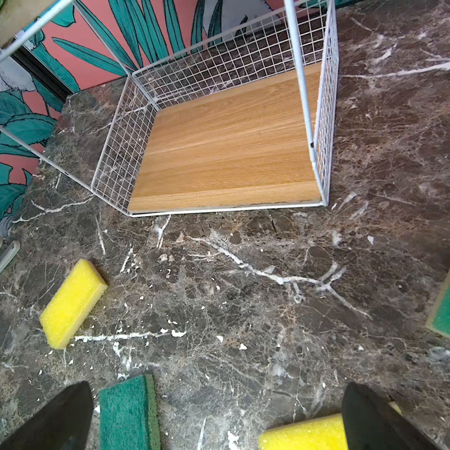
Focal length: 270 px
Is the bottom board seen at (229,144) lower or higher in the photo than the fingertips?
higher
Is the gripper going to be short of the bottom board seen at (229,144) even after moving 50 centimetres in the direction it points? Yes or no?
no
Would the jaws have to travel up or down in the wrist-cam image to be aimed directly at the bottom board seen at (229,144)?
up
